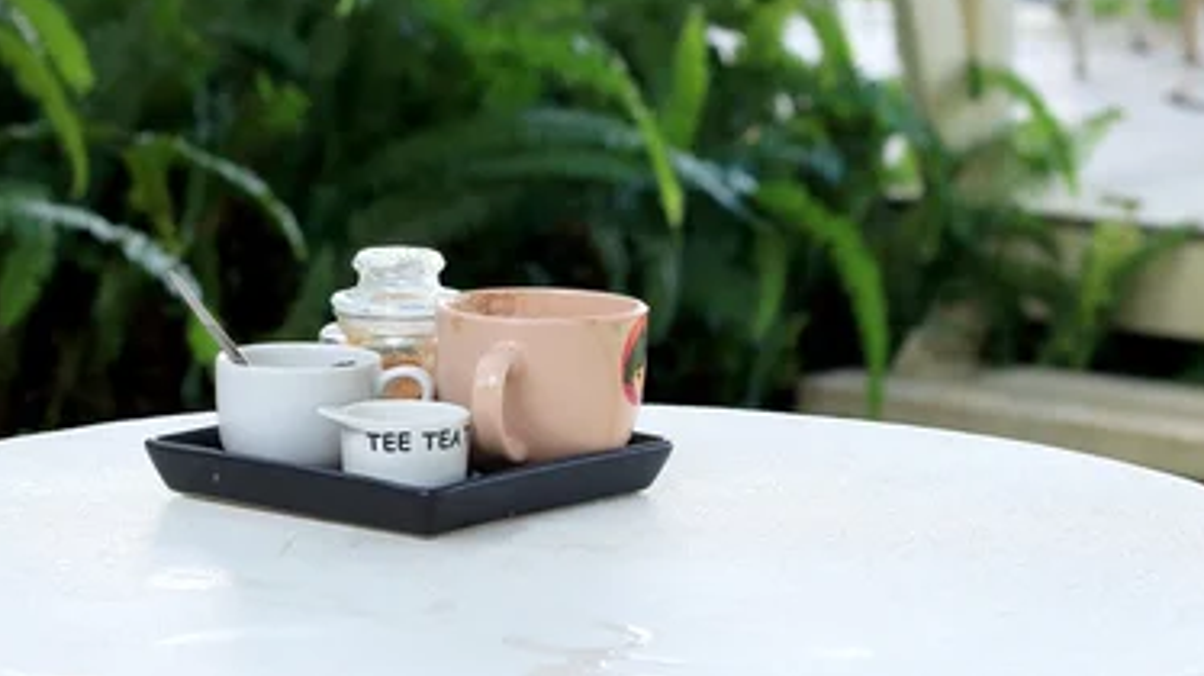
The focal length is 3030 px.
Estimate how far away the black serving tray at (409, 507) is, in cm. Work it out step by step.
Endpoints: (157, 474), (655, 481)
Physical size ≈ 22.8 cm
Apparent size = sqrt((655 - 157)^2 + (481 - 474)^2) = 498 px
Distance from the camera = focal length * physical size / apparent size = 3030 * 22.8 / 498 = 138.7 cm
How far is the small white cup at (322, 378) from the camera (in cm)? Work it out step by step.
Endpoints: (214, 382), (432, 394)
Physical size ≈ 10.2 cm
Apparent size = sqrt((432 - 214)^2 + (394 - 382)^2) = 218 px
Distance from the camera = focal length * physical size / apparent size = 3030 * 10.2 / 218 = 141.8 cm
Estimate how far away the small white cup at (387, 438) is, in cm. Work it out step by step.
Endpoints: (324, 415), (470, 418)
Physical size ≈ 6.6 cm
Apparent size = sqrt((470 - 324)^2 + (418 - 415)^2) = 146 px
Distance from the camera = focal length * physical size / apparent size = 3030 * 6.6 / 146 = 137.0 cm
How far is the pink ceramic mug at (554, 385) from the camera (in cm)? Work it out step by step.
Endpoints: (434, 374), (646, 374)
Physical size ≈ 9.9 cm
Apparent size = 646 - 434 = 212 px
Distance from the camera = focal length * physical size / apparent size = 3030 * 9.9 / 212 = 141.5 cm
